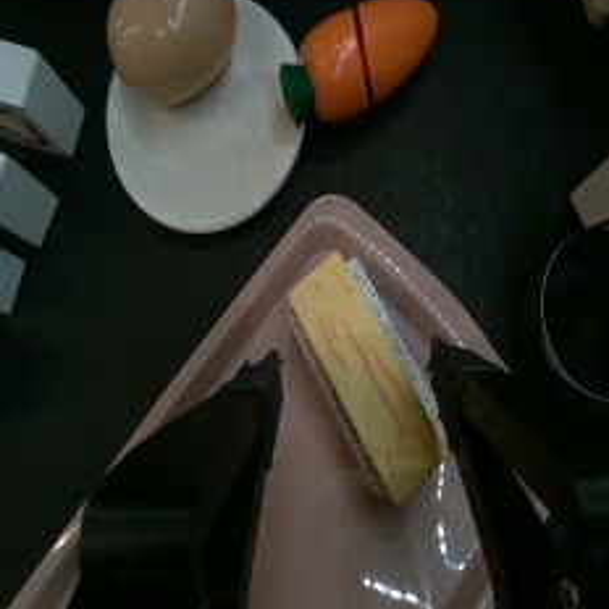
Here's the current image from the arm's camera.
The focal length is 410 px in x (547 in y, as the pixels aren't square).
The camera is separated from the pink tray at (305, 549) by 19cm.
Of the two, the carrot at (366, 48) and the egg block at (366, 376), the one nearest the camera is the egg block.
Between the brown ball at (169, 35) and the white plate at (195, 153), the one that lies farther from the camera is the white plate.
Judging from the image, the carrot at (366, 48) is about 7cm long.
